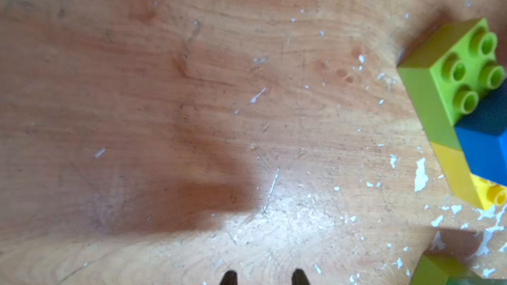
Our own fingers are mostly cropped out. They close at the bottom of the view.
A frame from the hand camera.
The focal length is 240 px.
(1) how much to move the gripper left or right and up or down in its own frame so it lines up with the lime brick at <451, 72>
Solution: It's 7.8 cm to the right and 7.0 cm up.
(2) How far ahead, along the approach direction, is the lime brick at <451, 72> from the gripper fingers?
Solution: Around 4.0 cm forward.
